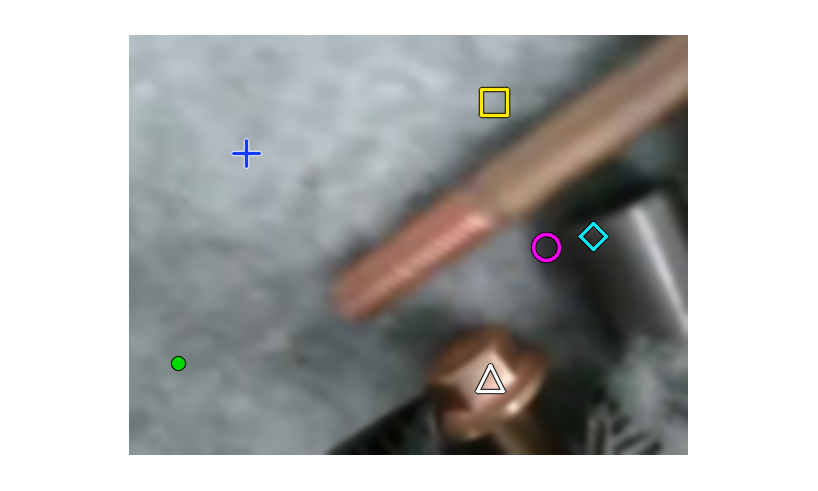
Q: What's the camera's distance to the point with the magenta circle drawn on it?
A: It's roughly 108 mm from the lens.
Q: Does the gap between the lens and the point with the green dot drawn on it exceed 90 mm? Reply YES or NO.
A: YES.
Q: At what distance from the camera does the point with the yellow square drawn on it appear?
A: Its depth is about 104 mm.
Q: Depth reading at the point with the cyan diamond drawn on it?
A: Close to 94 mm.
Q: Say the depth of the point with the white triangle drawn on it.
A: The point with the white triangle drawn on it sits about 102 mm away.
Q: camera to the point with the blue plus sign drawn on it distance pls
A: I'd say 110 mm.
